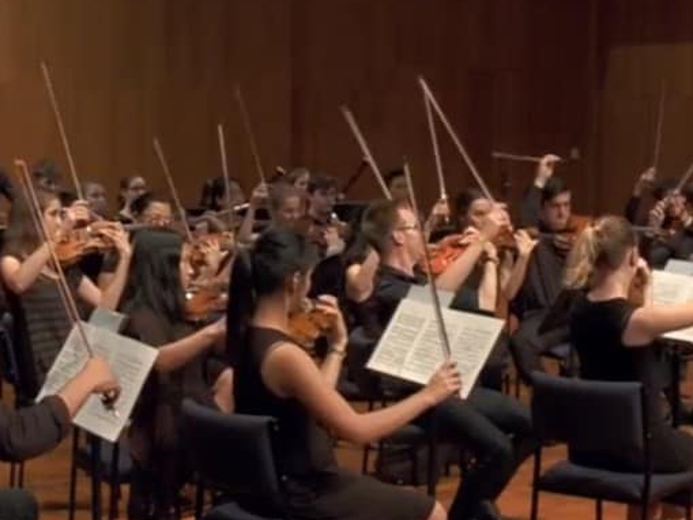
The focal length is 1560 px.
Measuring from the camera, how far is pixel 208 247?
23.0ft

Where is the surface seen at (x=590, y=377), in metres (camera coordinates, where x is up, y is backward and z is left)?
(-0.39, -5.16, -0.81)

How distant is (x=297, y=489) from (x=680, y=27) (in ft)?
41.5

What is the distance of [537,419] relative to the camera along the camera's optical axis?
5059 mm

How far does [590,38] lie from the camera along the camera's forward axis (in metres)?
17.0

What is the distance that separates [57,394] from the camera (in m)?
3.97

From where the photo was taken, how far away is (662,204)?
31.9 ft

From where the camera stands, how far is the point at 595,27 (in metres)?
17.0

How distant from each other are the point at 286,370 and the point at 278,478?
0.30 meters

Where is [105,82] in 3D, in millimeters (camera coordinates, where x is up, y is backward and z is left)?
(1573, -13934, 2129)

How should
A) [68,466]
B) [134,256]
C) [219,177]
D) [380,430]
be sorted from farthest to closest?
[219,177] → [68,466] → [134,256] → [380,430]

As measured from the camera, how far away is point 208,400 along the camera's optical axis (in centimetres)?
559

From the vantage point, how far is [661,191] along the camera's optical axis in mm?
10936

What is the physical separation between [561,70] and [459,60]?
4.67ft

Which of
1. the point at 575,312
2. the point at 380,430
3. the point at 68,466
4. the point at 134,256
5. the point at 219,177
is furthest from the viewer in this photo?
the point at 219,177

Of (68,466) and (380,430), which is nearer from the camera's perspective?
(380,430)

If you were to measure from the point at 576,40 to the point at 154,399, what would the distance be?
12.0 metres

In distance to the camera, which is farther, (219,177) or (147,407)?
(219,177)

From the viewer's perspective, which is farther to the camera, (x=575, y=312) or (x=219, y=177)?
(x=219, y=177)

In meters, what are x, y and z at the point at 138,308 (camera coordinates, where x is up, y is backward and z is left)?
(-0.18, -5.91, 0.78)

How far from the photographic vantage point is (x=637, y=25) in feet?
54.3

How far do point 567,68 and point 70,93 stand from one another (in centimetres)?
577

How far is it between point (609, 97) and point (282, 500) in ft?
43.7
